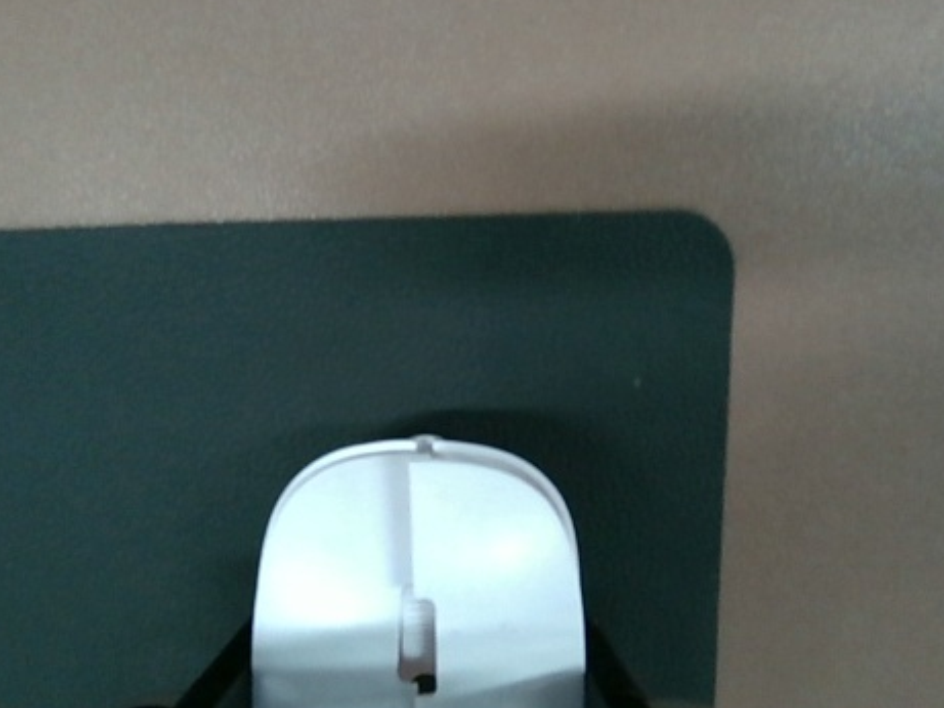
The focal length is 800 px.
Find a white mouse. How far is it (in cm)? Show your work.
Position in the image: (418, 616)
Endpoints: (252, 649), (582, 649)
Size in pixels = 582 - 252 = 330 px
True size ~ 5.5 cm
Distance = focal length * true size / size in pixels = 800 * 5.5 / 330 = 13.3 cm
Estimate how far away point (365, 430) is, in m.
0.160
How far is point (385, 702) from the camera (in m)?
0.133
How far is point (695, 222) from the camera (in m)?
0.151
